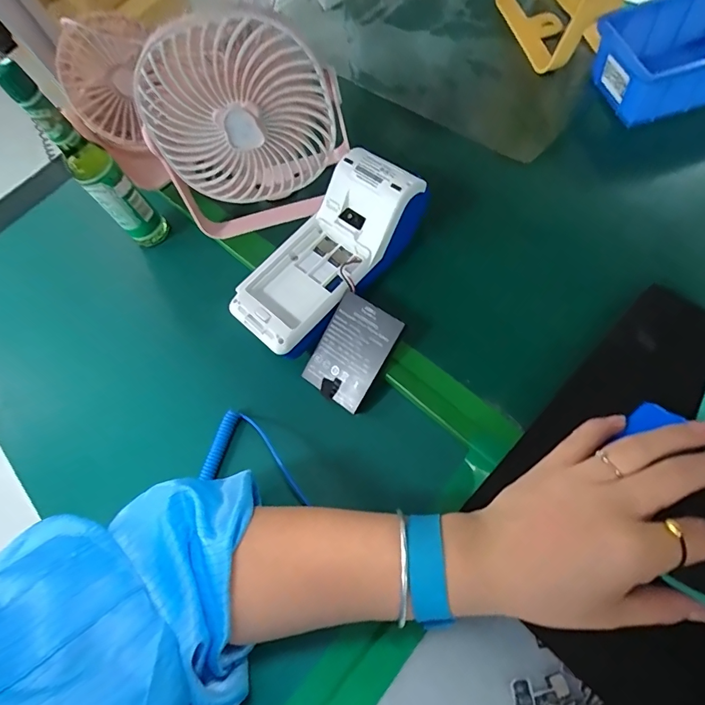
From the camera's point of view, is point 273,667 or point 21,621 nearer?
point 21,621

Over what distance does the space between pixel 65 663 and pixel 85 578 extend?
0.140 feet

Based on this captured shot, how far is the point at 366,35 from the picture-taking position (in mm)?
529

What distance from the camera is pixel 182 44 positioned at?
31.1 centimetres

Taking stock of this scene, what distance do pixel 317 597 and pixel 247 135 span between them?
354 millimetres

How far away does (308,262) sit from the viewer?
15.71 inches

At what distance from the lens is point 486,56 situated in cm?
47.5

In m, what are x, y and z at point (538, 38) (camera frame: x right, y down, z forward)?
(0.206, -0.347, 0.471)

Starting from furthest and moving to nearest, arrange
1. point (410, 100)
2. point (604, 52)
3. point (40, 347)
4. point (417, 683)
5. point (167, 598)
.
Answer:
point (40, 347), point (410, 100), point (604, 52), point (417, 683), point (167, 598)

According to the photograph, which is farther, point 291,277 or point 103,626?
point 291,277

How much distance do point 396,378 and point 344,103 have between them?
0.265 m

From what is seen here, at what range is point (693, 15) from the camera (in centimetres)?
40.3

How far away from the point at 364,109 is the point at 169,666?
454 millimetres

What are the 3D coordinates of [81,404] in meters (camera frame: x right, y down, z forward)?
(-0.528, 0.101, 0.831)

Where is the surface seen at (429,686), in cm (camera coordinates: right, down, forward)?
(4.9, 21.1, 26.9)

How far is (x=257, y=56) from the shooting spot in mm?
310

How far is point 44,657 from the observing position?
0.599 ft

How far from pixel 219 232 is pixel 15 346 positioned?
0.467 m

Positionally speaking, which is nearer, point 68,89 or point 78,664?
point 78,664

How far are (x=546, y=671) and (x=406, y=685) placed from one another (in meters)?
0.087

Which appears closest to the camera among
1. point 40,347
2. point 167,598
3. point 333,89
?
point 167,598

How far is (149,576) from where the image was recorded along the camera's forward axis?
242mm

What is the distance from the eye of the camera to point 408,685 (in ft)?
0.893
